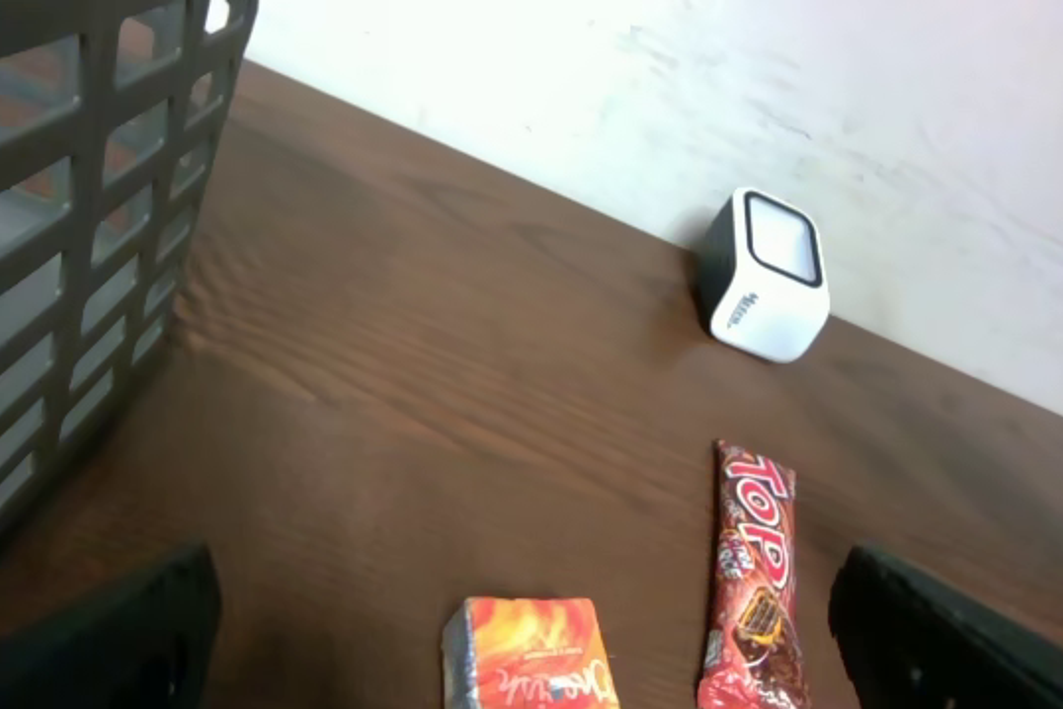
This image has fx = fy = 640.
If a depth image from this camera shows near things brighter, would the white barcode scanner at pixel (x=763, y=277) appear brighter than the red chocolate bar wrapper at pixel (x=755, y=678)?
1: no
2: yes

1

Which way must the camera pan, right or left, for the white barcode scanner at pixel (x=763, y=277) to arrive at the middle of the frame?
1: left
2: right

2

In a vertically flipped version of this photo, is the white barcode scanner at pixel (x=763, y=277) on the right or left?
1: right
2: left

1

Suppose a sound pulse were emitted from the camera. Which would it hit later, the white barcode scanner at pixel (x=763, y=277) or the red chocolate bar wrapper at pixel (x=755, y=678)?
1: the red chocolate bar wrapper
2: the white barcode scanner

2

